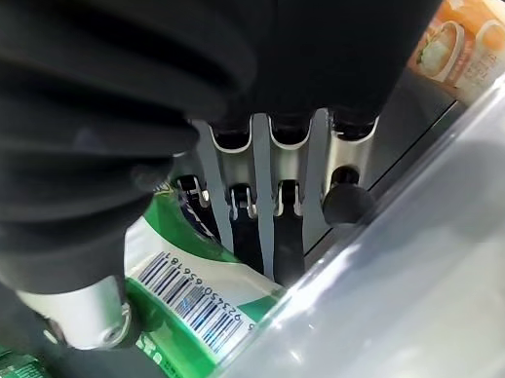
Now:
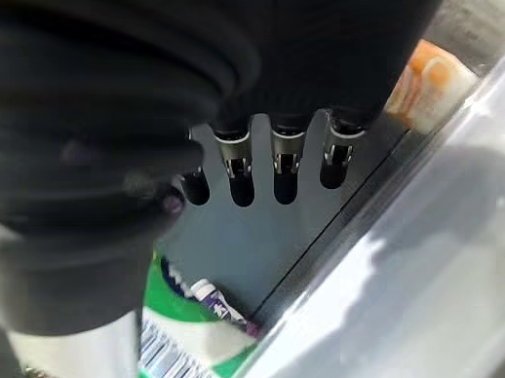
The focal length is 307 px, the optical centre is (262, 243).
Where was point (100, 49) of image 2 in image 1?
on the gripper
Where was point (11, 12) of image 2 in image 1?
on the gripper
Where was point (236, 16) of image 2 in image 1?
on the gripper
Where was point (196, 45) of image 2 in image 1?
on the gripper
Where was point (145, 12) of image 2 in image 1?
on the gripper
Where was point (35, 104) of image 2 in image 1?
on the gripper
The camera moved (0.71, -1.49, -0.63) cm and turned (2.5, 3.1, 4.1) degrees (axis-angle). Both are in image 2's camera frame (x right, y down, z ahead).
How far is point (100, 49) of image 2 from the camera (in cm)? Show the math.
Same point in image 1: it moves with the camera, so can't triangulate
Depth ~ 4.3 cm
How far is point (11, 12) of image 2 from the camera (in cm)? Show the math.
Same point in image 1: it moves with the camera, so can't triangulate
Depth ~ 3.7 cm
